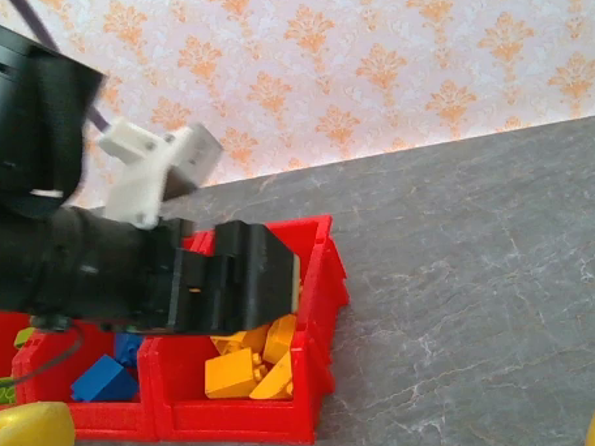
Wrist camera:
In this picture, how far from the camera is the blue bricks at x=105, y=378? 0.433 m
Please report the distance between the lens and point x=136, y=103. 0.690 m
distance from camera to point x=523, y=414? 0.327 m
I want the one farther from the camera, point x=255, y=5 or point x=232, y=133. point x=232, y=133
Distance of point x=499, y=136 from the lens? 0.586 m
